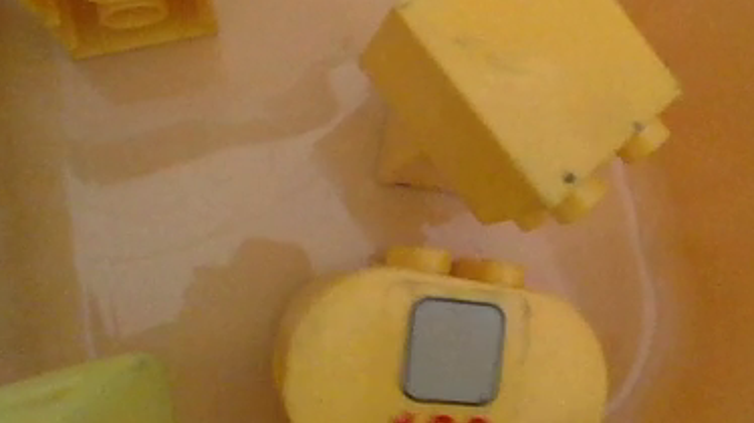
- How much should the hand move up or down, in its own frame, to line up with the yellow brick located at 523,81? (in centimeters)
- Up: 2.2 centimeters.
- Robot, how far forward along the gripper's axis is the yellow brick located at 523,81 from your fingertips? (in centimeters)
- 4.0 centimeters.
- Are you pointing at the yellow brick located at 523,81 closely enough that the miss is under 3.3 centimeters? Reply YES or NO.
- YES.
